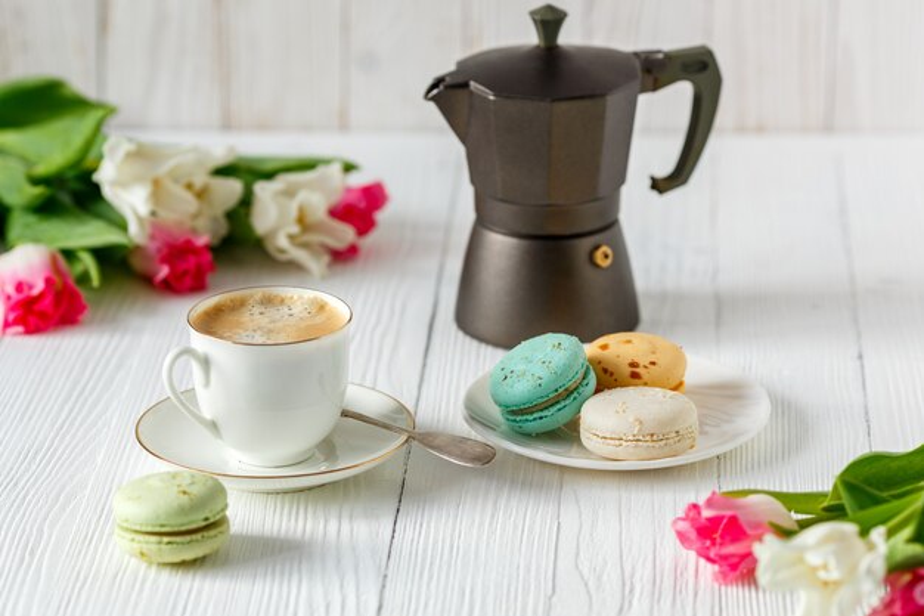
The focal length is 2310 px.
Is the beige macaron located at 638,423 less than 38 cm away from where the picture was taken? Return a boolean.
false
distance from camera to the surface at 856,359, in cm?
In this image, the depth of the surface at 856,359 is roughly 108.2 cm.
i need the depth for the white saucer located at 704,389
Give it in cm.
Measured from the camera, the white saucer located at 704,389 is 101.9 cm away.
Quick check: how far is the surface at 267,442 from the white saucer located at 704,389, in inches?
The distance separating the surface at 267,442 and the white saucer located at 704,389 is roughly 8.2 in.
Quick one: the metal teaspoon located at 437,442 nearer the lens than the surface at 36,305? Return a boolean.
true
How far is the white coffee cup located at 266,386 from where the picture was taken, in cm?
The depth of the white coffee cup located at 266,386 is 91.3 cm.
